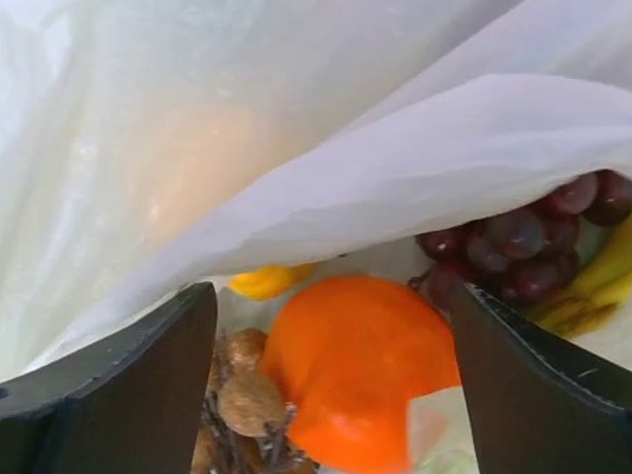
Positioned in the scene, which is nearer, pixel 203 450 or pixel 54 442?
pixel 54 442

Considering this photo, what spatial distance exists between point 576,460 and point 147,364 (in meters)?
0.069

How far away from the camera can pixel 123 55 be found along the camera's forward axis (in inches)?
10.78

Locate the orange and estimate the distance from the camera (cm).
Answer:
[352,379], 20.2 cm

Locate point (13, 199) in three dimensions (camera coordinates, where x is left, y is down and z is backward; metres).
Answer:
(0.149, -0.019, -0.275)

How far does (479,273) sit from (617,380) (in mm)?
135

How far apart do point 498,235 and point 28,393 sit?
16.1 centimetres

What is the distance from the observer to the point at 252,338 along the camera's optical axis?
236 mm

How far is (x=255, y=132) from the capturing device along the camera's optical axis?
0.871 ft

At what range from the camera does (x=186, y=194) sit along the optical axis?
267 millimetres

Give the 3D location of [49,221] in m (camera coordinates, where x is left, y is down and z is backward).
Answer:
(0.131, -0.008, -0.275)

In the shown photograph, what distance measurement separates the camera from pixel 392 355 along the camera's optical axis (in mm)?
205

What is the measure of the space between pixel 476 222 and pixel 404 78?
0.283ft

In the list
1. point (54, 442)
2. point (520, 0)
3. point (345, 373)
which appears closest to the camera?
point (54, 442)

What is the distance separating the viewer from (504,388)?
0.337 ft

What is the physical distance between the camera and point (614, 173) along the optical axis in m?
0.208

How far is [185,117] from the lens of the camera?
0.885 ft

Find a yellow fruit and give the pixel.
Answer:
(268, 280)

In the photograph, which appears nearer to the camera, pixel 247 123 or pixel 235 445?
pixel 235 445
